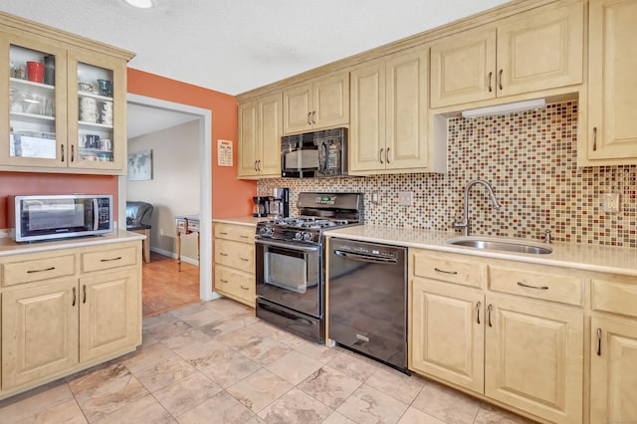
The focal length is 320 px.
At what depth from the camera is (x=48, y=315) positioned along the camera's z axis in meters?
1.99

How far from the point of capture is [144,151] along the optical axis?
247 inches

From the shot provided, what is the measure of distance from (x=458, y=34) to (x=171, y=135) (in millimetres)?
4858

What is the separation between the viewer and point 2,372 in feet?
6.00

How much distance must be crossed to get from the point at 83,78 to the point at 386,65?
7.44 feet

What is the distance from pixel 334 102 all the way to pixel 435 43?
2.99 feet

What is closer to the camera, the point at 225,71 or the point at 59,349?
the point at 59,349

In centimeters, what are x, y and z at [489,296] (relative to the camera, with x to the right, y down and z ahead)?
(93, 46, 177)

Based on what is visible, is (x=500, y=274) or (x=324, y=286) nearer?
(x=500, y=274)

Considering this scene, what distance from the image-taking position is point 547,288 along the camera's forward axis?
158 cm

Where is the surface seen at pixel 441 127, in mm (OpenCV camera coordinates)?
(910, -622, 2391)

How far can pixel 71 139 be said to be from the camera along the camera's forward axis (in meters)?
2.30

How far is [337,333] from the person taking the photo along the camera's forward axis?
2.47 meters

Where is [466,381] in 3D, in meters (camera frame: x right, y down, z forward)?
(0.85, 0.98, 1.86)

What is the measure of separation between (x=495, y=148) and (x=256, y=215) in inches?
102

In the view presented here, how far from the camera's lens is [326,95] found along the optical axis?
113 inches

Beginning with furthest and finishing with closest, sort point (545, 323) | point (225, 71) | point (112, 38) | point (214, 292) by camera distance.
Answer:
1. point (214, 292)
2. point (225, 71)
3. point (112, 38)
4. point (545, 323)

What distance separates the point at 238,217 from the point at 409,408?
268 centimetres

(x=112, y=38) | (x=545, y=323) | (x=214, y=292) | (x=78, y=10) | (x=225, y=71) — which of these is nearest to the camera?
(x=545, y=323)

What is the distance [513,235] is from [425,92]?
1.17m

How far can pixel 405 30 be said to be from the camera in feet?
7.32

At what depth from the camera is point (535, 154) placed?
2.12 m

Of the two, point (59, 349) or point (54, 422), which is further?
point (59, 349)
